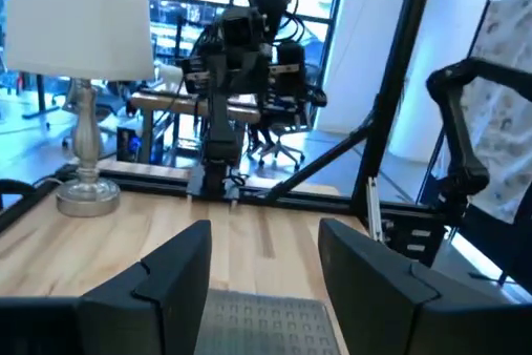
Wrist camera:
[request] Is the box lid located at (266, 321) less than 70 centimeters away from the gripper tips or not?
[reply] Yes
